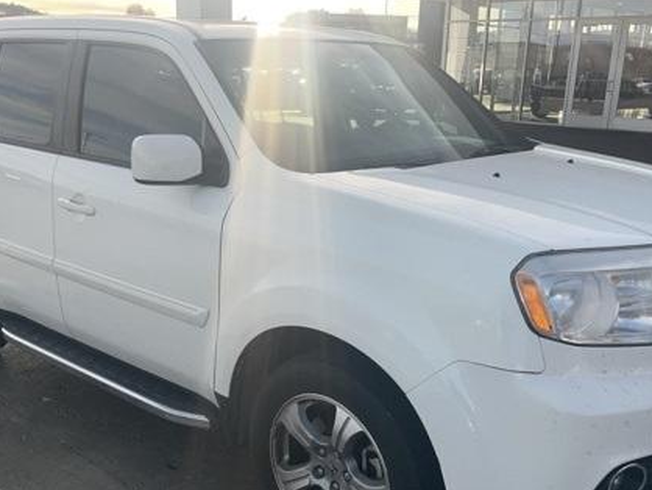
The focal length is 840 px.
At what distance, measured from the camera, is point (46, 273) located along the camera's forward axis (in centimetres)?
397

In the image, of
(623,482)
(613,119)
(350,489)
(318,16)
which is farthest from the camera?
(318,16)

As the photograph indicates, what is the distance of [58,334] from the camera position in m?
4.14

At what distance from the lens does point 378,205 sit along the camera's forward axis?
8.93 feet

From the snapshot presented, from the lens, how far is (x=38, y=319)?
4209 mm

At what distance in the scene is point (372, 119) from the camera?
11.8ft

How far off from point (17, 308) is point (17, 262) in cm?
30

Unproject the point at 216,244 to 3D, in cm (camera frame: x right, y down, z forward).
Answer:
(-40, 0, 309)

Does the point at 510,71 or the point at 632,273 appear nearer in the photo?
the point at 632,273

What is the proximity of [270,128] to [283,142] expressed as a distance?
0.08 m

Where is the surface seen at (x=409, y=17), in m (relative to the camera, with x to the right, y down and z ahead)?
(2.76, -7.49, 28.33)

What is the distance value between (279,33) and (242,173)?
3.36 feet

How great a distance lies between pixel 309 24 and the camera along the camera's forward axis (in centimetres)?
436

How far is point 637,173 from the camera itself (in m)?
3.54

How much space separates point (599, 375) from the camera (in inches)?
93.6

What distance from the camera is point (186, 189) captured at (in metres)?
3.23

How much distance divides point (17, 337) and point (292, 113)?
74.6 inches

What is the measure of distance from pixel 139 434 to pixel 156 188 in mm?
1408

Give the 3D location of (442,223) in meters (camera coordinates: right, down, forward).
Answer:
(0.35, -0.06, 2.56)

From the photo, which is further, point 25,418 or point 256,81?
point 25,418

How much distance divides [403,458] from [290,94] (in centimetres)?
162

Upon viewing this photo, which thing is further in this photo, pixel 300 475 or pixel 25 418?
pixel 25 418

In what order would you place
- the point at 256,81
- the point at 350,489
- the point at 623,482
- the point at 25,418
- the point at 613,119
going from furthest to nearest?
the point at 613,119 → the point at 25,418 → the point at 256,81 → the point at 350,489 → the point at 623,482
